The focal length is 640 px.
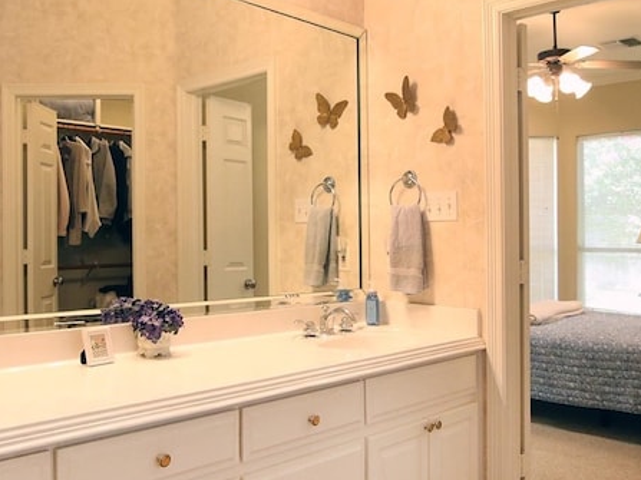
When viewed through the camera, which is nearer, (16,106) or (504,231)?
(16,106)

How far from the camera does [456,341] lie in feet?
7.71

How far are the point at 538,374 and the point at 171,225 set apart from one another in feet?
9.32

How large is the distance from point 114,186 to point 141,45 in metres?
0.48

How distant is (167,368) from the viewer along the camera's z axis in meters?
1.80

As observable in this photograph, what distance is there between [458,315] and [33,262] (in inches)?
60.8

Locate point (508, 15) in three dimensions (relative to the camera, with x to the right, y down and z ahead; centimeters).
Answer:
(70, -84, 244)

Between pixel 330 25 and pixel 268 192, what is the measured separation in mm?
792

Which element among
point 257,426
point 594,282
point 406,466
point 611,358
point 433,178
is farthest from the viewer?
point 594,282

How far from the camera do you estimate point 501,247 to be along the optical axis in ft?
7.97

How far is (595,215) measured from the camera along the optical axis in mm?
6418

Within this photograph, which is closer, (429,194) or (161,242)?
(161,242)

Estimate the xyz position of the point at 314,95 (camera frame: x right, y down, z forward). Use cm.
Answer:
(-3, -63, 281)

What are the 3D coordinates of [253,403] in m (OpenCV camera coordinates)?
(-0.17, 0.42, 1.66)

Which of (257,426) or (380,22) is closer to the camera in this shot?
(257,426)

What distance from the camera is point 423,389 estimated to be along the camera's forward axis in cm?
221

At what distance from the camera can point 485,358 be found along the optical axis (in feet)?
8.12

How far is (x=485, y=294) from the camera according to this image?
247cm

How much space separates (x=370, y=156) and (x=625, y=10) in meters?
2.72

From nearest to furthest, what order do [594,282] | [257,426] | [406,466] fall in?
1. [257,426]
2. [406,466]
3. [594,282]

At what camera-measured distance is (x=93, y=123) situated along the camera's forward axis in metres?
2.03

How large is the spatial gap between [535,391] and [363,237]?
6.47 feet

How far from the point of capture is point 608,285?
6.35 meters
